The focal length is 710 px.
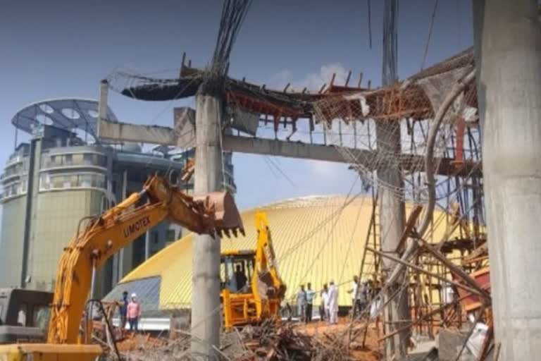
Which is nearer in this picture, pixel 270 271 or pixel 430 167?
pixel 430 167

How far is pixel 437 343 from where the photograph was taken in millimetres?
14148

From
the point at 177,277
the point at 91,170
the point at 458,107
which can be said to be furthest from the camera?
the point at 91,170

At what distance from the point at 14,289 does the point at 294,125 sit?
14670 millimetres

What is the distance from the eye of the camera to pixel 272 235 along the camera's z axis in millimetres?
47594

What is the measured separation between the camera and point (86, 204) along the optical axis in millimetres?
67625

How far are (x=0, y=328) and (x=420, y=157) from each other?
1234 cm

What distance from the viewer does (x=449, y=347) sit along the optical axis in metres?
13.6

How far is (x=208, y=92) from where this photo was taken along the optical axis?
69.7 ft

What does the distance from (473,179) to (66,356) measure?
1399 centimetres

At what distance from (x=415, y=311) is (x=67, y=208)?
52.1m

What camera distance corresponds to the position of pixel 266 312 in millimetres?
21469

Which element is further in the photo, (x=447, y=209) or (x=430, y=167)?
(x=447, y=209)

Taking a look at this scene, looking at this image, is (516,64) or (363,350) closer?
(516,64)

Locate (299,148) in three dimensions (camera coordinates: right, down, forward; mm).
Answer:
(929, -1043, 23016)

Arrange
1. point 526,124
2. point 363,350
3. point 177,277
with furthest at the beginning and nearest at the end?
point 177,277 > point 363,350 > point 526,124

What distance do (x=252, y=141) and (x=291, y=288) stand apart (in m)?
20.3

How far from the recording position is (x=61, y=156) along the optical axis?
68500 mm

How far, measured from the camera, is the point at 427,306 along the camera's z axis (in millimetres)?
22031

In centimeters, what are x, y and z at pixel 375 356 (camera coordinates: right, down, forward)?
(301, 506, 2038)

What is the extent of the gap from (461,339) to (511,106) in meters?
5.54

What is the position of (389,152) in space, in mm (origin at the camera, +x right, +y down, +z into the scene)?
(3446, -803, 20406)

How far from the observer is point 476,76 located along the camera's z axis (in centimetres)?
1023
